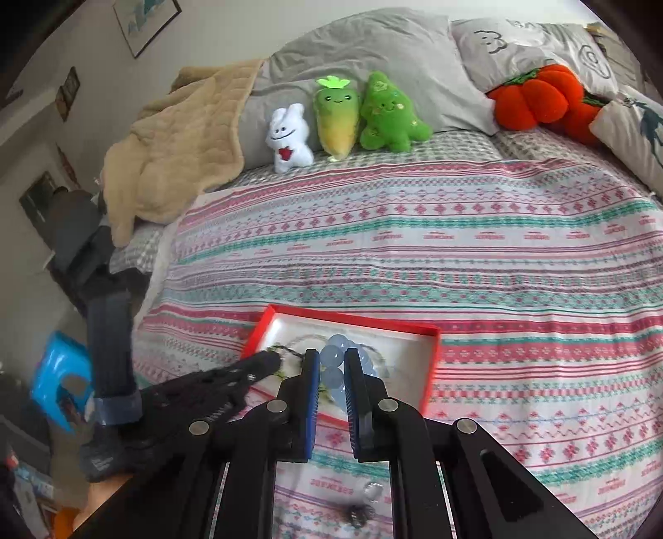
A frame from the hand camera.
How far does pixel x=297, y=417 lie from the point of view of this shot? roughly 7.5 cm
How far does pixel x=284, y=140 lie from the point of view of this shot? roughly 55.0 cm
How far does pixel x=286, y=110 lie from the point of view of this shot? roughly 54.0 cm
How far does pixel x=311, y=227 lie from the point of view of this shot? roughly 40.9 cm
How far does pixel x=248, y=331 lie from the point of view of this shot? roughly 31.9 cm
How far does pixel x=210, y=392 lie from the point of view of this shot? roughly 14.0 cm
